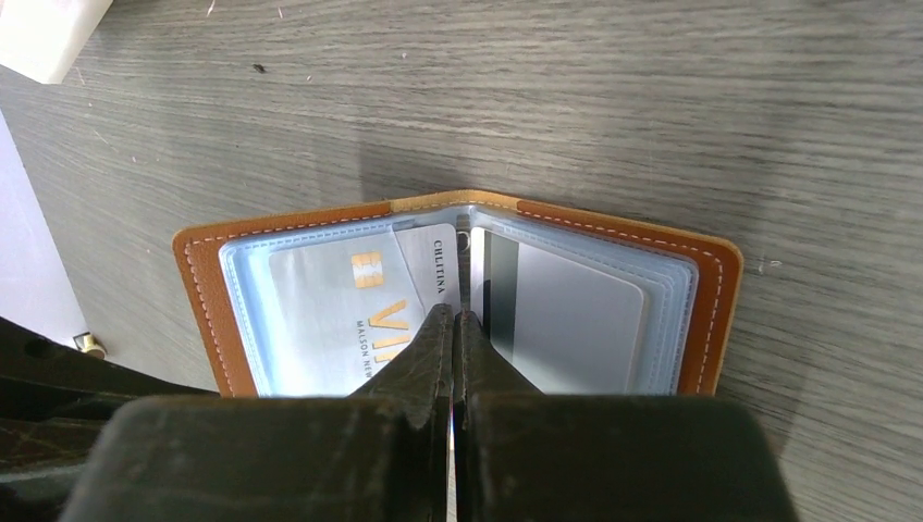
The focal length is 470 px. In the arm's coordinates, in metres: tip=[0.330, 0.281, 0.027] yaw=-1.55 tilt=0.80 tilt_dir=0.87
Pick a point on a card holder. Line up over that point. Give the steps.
Card holder: at (200, 241)
Where the gripper would land: (479, 300)
Offset right in the image ≈ -0.042 m
Offset up in the image ≈ 0.030 m
Image right, in the arm's axes = (cos(yaw), sin(yaw)) = (cos(-1.55), sin(-1.55)) = (0.021, -1.000)
Image up, in the arm's axes = (-sin(yaw), cos(yaw)) = (1.000, 0.021)
Move = offset right × image right + offset up × image up = -0.042 × (0.021, -1.000) + 0.030 × (1.000, 0.021) = (0.029, 0.043) m
Target = tip + move = (0.330, 0.281) + (0.029, 0.043) = (0.359, 0.324) m
Length of the move = √(0.029² + 0.043²) = 0.052 m
Lined up before the move (within 0.02 m)? 0.052 ≥ 0.02, so no
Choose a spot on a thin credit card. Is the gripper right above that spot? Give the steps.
Thin credit card: at (562, 310)
Where the gripper would land: (479, 300)
Offset right in the image ≈ 0.035 m
Offset up in the image ≈ 0.011 m (measured in the arm's xy plane; from this camera angle, the point appears below the landing spot)
Image right, in the arm's axes = (cos(yaw), sin(yaw)) = (cos(-1.55), sin(-1.55)) = (0.021, -1.000)
Image up, in the arm's axes = (-sin(yaw), cos(yaw)) = (1.000, 0.021)
Move = offset right × image right + offset up × image up = 0.035 × (0.021, -1.000) + 0.011 × (1.000, 0.021) = (0.012, -0.035) m
Target = tip + move = (0.330, 0.281) + (0.012, -0.035) = (0.342, 0.246) m
Length of the move = √(0.012² + (-0.035)²) = 0.037 m
Lined up (within 0.02 m)? 0.037 ≥ 0.02, so no
